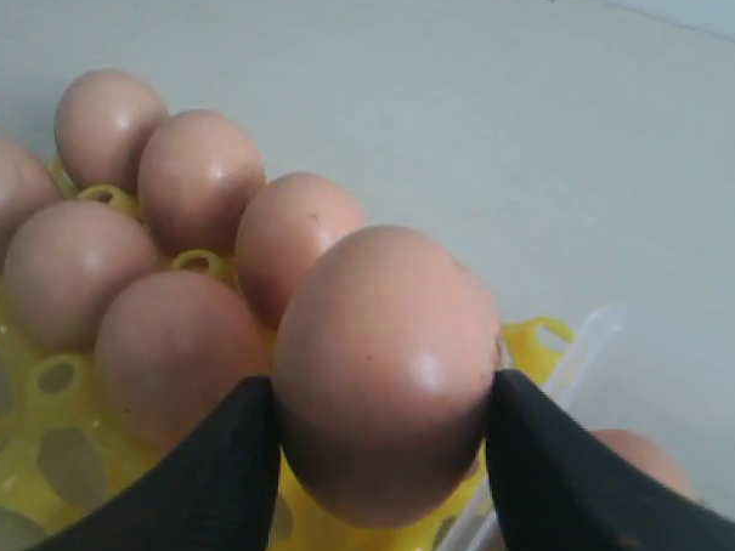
What's the distance from my viewpoint to the spot at pixel (604, 267)? Answer in mm.
Answer:
241
which is deeper the spot at pixel (139, 342) or the spot at pixel (729, 467)
Answer:
spot at pixel (729, 467)
What depth does the camera see the spot at pixel (317, 466) at? Answer in mm.
Answer:
103
Camera-to-spot at pixel (638, 23) range? Answer in mm.
Answer:
332
Give me the range from the camera to the spot at pixel (147, 56). Answer in mm.
Answer:
329
